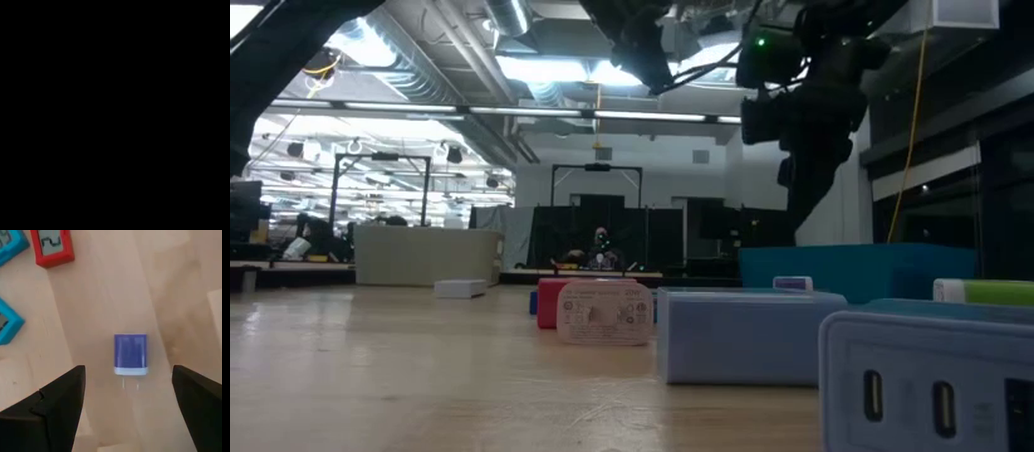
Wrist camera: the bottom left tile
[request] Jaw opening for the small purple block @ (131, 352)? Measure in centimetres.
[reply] 2.8 centimetres
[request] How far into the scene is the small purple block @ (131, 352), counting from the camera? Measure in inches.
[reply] 6.7 inches
